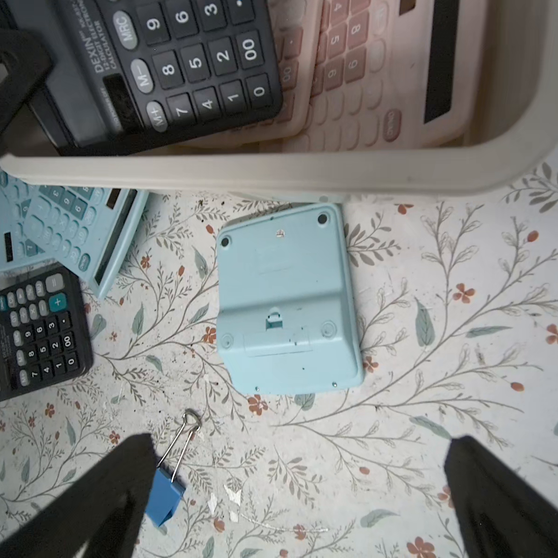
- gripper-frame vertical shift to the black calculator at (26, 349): 15.0 centimetres down
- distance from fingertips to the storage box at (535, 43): 14.2 centimetres
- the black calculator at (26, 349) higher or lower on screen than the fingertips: higher
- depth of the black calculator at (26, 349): 36.5 centimetres
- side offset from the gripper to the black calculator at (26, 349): 32.5 centimetres to the left
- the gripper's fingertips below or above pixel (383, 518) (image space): above
